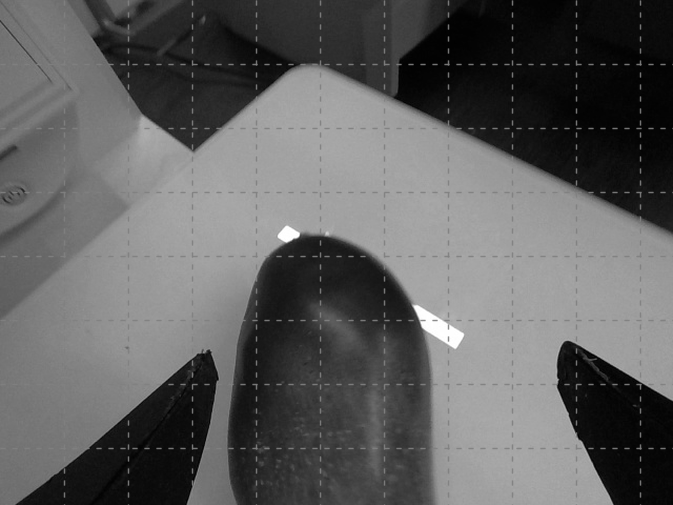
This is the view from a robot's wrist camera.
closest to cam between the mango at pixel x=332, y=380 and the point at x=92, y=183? The mango at pixel x=332, y=380.
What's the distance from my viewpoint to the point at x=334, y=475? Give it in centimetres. Roughly 10.0 centimetres.
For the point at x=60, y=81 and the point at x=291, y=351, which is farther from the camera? The point at x=60, y=81.
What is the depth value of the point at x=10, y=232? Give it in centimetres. Roughly 24.2 centimetres.
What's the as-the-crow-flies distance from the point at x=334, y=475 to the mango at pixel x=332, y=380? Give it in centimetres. Roughly 2.2 centimetres.
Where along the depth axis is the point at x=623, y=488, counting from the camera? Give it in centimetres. Roughly 8.0 centimetres.
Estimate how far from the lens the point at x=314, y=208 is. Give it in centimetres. Roughly 22.3 centimetres.
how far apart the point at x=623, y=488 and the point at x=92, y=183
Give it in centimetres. Roughly 29.8 centimetres.
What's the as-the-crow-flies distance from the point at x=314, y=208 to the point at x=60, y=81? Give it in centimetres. Roughly 14.9 centimetres.
